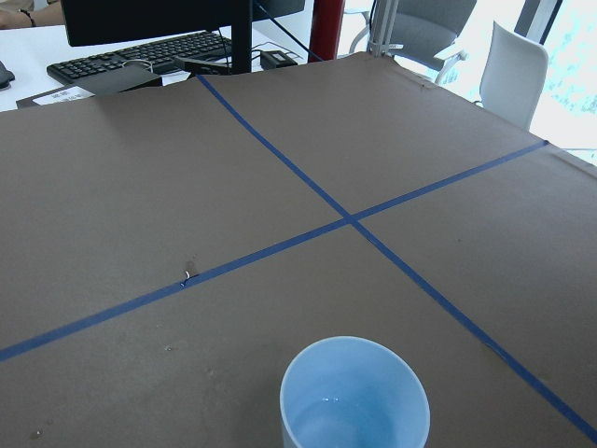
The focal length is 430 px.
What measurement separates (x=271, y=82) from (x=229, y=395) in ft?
1.899

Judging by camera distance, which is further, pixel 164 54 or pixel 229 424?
pixel 164 54

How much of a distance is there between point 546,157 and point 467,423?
483 millimetres

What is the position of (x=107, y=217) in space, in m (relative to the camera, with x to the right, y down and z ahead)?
(-0.195, -0.005, 0.439)

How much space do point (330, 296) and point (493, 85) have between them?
1551 mm

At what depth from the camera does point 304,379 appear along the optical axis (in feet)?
0.849

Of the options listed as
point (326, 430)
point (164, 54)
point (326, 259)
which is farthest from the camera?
point (164, 54)

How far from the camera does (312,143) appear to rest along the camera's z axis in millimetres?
599

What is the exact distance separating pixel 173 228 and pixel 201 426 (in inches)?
8.14

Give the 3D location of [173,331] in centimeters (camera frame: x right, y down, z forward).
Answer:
(-9.9, 8.7, 34.1)

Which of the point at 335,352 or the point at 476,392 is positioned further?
the point at 476,392

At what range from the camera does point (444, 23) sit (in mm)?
2004

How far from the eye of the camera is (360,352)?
258 mm

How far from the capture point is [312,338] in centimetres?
35.0

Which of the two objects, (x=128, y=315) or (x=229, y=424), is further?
(x=128, y=315)

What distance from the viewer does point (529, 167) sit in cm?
61.3

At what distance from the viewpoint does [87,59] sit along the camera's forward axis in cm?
95.9

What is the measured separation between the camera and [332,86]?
0.769 meters

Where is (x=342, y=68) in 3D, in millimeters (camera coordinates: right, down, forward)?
(86, -301, 842)

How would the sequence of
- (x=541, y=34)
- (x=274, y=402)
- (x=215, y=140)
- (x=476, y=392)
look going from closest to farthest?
(x=274, y=402)
(x=476, y=392)
(x=215, y=140)
(x=541, y=34)

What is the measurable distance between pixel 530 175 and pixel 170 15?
0.655 metres

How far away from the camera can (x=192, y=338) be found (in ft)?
1.110

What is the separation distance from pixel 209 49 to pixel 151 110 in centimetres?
52.6
